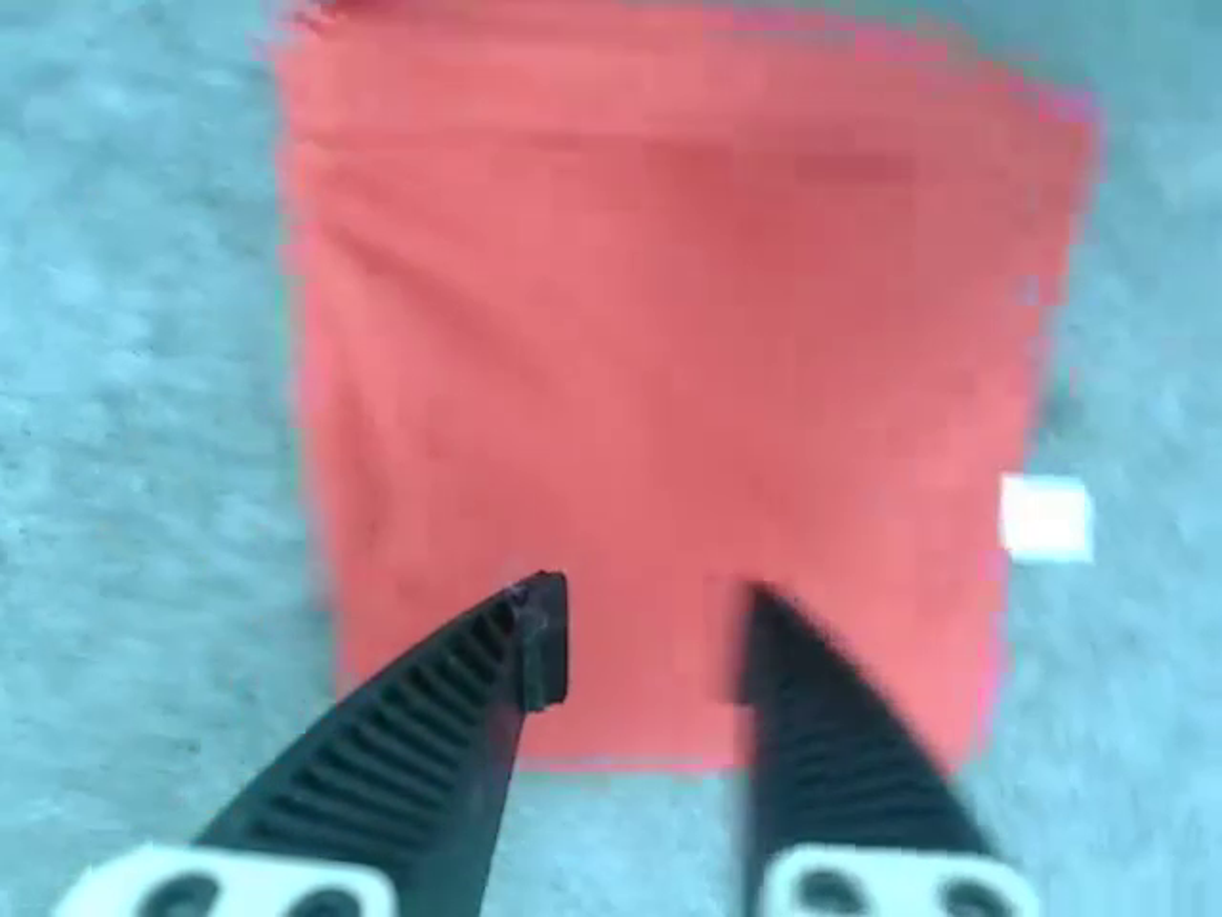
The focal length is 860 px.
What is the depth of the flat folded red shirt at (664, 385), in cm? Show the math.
Actual size ≈ 17.0 cm
Endpoints: (296, 385), (1039, 385)
Size in pixels = 1039 - 296 = 743 px
Distance = focal length · actual size / size in pixels = 860 · 17.0 / 743 = 19.7 cm
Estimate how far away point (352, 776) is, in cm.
8.9
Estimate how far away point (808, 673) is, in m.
0.11
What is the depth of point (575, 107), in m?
0.18
